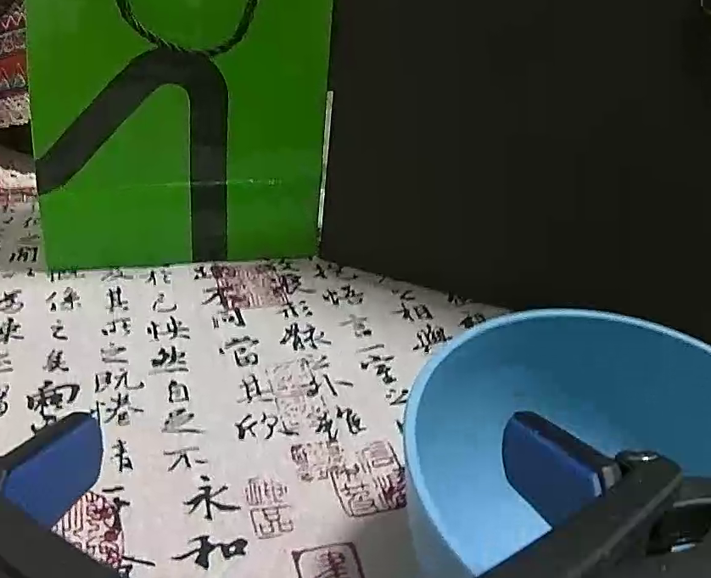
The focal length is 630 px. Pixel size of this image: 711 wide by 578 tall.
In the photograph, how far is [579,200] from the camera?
0.336 m

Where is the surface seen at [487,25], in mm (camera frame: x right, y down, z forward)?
(72, -139, 314)

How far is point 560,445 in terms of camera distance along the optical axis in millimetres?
120

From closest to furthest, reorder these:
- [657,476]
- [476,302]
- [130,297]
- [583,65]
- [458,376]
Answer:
[657,476]
[458,376]
[583,65]
[130,297]
[476,302]

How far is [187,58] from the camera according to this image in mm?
327

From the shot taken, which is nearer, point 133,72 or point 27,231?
point 133,72

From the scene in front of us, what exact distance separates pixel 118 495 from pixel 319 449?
8.6cm

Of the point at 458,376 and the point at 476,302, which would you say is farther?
the point at 476,302

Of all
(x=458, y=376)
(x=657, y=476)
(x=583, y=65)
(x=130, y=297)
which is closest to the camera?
(x=657, y=476)

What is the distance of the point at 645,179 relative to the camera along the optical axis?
12.47 inches

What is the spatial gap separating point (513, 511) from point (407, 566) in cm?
4.4

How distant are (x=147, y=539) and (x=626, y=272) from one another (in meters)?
0.285

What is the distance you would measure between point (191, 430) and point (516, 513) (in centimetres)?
14.0

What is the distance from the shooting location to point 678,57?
0.281 meters

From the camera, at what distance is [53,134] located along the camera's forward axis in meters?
0.325

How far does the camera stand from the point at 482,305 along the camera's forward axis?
0.384 meters

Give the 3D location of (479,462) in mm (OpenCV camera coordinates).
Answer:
(47, 64, 227)

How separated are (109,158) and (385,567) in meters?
0.267

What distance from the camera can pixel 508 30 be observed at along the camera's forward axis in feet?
1.018

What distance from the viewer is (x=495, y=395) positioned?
232 millimetres

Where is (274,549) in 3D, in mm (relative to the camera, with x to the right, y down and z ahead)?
(-28, 95, 217)

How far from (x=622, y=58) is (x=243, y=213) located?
24.0 centimetres

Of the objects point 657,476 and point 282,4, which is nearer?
point 657,476
